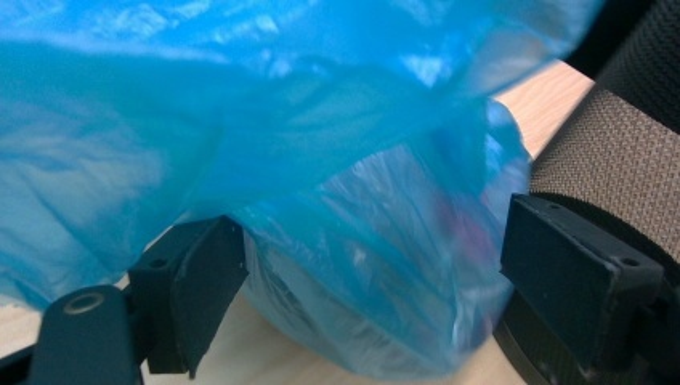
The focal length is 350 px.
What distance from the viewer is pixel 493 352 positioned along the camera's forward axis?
0.22 m

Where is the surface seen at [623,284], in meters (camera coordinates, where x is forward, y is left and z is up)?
(0.064, -0.052, -0.017)

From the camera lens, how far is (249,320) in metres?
0.20

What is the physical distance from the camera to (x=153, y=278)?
6.4 centimetres

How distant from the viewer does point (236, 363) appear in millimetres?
181

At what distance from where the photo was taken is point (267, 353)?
0.19 metres

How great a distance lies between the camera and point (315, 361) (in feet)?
0.62

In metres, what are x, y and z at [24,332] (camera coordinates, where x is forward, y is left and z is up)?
(0.167, 0.152, -0.068)

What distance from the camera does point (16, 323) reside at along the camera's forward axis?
0.17 metres

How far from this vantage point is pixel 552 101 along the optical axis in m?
0.47

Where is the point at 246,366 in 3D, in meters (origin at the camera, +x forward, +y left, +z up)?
(0.181, 0.049, -0.091)

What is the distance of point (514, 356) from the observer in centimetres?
21.3
